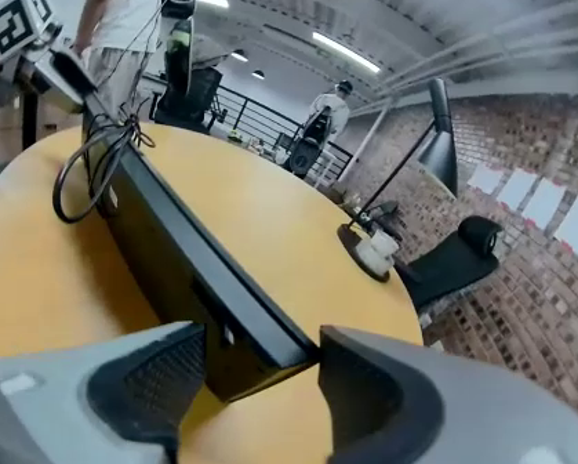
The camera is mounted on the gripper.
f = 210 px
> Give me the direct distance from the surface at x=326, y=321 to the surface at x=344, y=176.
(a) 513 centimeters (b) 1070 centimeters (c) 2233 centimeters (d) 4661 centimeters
a
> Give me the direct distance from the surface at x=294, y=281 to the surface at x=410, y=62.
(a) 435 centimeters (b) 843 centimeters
a
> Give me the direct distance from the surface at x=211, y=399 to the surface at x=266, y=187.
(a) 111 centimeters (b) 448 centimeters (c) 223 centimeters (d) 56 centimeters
d
